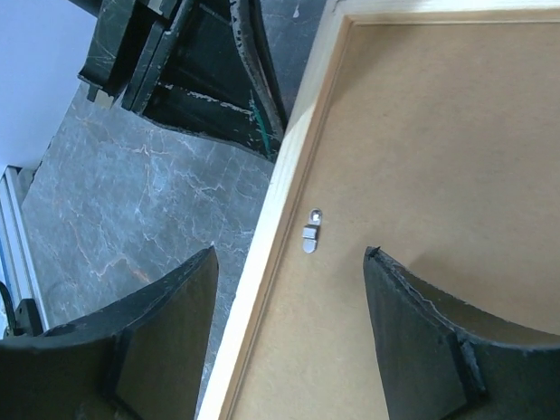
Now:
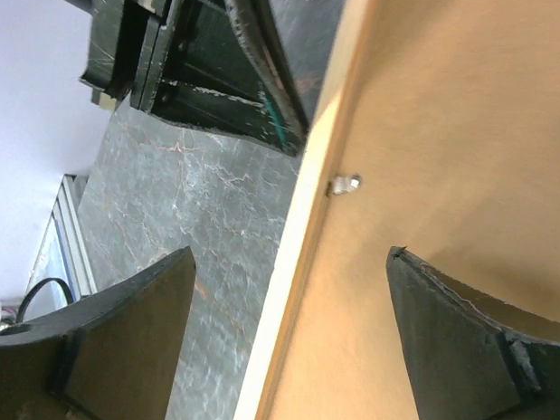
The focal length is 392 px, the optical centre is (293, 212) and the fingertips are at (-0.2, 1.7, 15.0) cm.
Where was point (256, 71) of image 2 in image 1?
[250, 80]
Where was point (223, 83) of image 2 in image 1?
[215, 90]
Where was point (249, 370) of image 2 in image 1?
[211, 383]
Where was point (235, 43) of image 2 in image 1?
[234, 53]
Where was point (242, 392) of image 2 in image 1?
[205, 406]
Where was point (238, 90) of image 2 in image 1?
[228, 97]
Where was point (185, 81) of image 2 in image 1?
[180, 86]
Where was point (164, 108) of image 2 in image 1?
[154, 110]
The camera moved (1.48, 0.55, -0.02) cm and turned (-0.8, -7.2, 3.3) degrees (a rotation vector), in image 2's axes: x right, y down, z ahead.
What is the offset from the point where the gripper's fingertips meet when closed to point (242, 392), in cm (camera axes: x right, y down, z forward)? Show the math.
Same point in image 1: (205, 406)
Lens distortion: small
With the camera's turn undone = (205, 406) rotated by (0.8, 7.2, -3.3) degrees = (267, 399)
Parallax in x = 267 - 242 = 25 px
Pixels from centre = 267 - 293 = -26 px
Depth = (focal length * move right - pixels from centre * move ahead) / parallax = (392 * 1.48 - (-26) * (-0.02)) / 25 = (580.16 - 0.52) / 25 = 579.64 / 25 = 23.2 cm
Right of the camera = (x - centre x) * depth / focal length = (242 - 293) * 23.2 / 392 = -3.0 cm
Down from the camera = (y - centre y) * depth / focal length = (392 - 212) * 23.2 / 392 = 10.7 cm
From the fingertips = (right, down, depth) - fingertips = (-3.0, 10.7, 23.2) - (-0.2, 1.7, 15.0) = (-2.8, 9.0, 8.2) cm
If I closed now, would that point be between the fingertips? no
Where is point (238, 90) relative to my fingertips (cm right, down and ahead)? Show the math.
Same point in image 1: (228, 97)
Lens distortion: small
With the camera's turn undone = (228, 97) rotated by (0.8, 7.2, -3.3) degrees = (271, 95)
Parallax in x = 271 - 238 = 33 px
Pixels from centre = 271 - 293 = -22 px
Depth = (focal length * move right - pixels from centre * move ahead) / parallax = (392 * 1.48 - (-22) * (-0.02)) / 33 = (580.16 - 0.44) / 33 = 579.72 / 33 = 17.6 cm
Right of the camera = (x - centre x) * depth / focal length = (238 - 293) * 17.6 / 392 = -2.5 cm
Down from the camera = (y - centre y) * depth / focal length = (90 - 212) * 17.6 / 392 = -5.5 cm
From the fingertips = (right, down, depth) - fingertips = (-2.5, -5.5, 17.6) - (-0.2, 1.7, 15.0) = (-2.3, -7.2, 2.6) cm
If I closed now, would that point be between the fingertips? no
